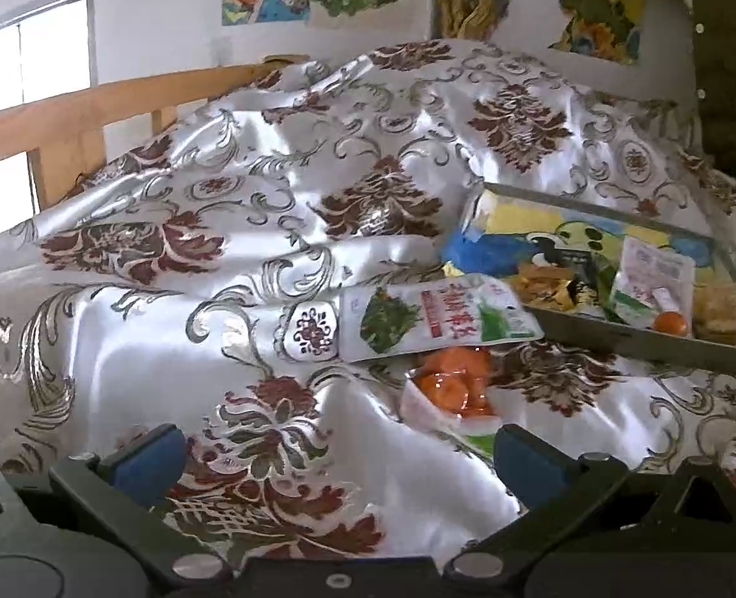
Which is more close to camera, the spot at pixel (618, 258) or the green-and-white packet @ (430, 317)?
=> The green-and-white packet @ (430, 317).
Estimate depth: the spot at pixel (715, 190).
=> 666 millimeters.
In this image, is the wall @ (275, 47) over 700 millimeters away from the camera?
=> Yep.
How far is the yellow snack @ (545, 282) from where the picture was taken?
=> 479 millimeters.
How far away does the orange snack pack sit from the point where this was shot?
=> 327 millimeters.
How far are the spot at pixel (403, 49) and the spot at pixel (639, 307) from each other?
=> 722 millimeters.
